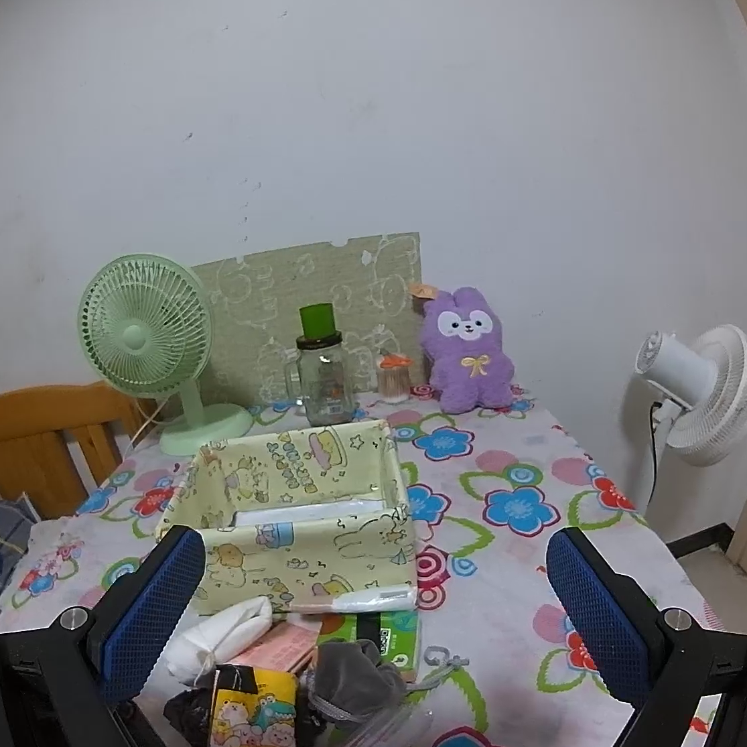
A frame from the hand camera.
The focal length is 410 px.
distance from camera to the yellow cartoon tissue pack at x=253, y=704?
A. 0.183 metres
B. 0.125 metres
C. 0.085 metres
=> A
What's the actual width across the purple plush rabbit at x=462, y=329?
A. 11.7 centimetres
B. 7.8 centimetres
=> A
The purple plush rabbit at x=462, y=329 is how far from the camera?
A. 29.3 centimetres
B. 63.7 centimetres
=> B
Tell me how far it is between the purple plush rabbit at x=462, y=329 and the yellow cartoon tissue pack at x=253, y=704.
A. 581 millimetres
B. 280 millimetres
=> A
